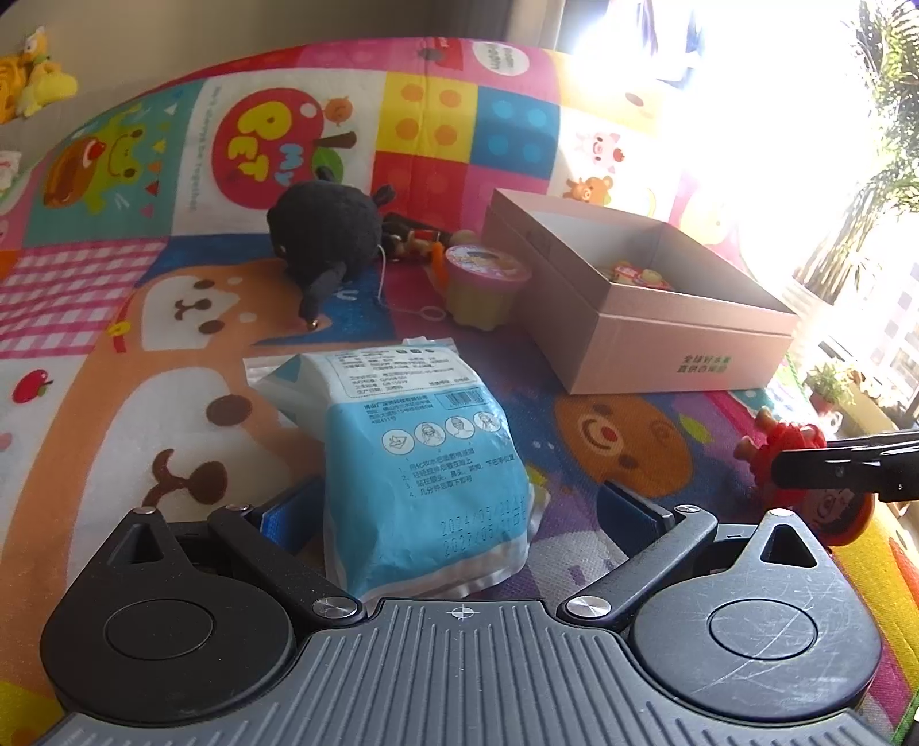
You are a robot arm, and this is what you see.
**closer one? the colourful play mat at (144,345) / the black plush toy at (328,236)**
the colourful play mat

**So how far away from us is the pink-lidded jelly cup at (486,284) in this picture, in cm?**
24.4 centimeters

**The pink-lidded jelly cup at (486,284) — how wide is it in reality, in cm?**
4.5 centimeters

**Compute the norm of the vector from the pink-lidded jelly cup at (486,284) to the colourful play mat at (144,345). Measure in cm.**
21.0 centimeters

